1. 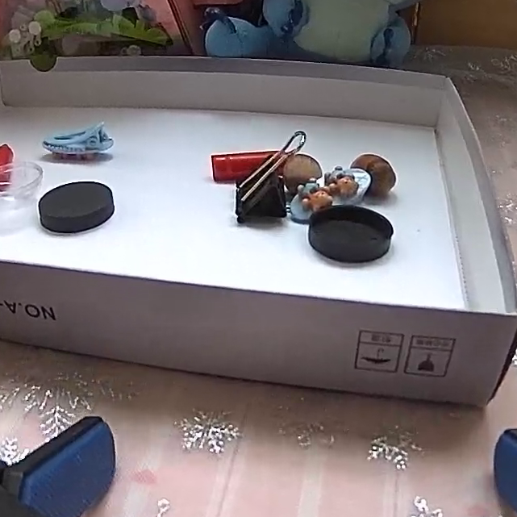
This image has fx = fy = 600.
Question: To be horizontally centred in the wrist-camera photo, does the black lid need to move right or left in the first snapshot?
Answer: left

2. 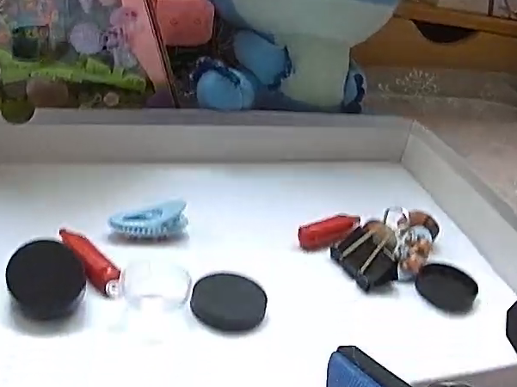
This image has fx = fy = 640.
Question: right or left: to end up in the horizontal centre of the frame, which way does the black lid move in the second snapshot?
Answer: right

